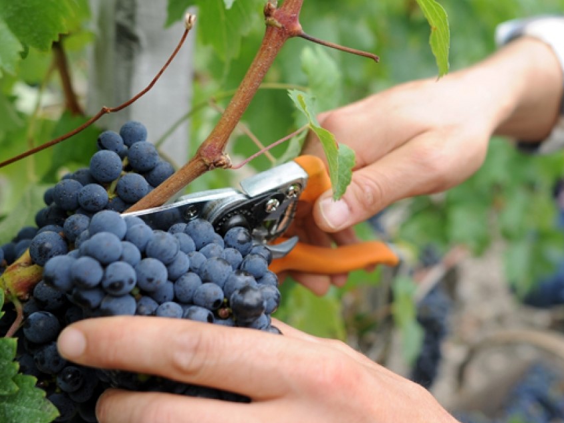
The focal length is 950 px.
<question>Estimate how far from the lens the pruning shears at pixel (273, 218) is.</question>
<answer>~48.1 cm</answer>
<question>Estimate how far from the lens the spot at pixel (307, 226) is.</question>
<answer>~56.7 cm</answer>
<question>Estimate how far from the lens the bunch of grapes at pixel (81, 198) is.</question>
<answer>~40.4 cm</answer>
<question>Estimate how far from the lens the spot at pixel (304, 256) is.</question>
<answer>~51.9 cm</answer>
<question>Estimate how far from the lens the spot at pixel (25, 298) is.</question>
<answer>~39.9 cm</answer>
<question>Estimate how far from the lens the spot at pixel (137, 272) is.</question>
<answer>~36.9 cm</answer>
